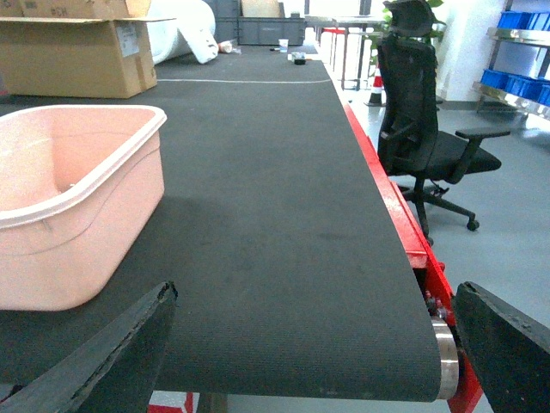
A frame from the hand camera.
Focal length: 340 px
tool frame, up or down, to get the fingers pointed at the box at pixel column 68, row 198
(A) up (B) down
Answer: B
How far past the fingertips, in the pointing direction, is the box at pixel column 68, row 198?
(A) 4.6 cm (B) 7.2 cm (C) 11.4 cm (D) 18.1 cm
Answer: D
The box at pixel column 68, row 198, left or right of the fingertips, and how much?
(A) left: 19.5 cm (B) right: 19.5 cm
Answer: A
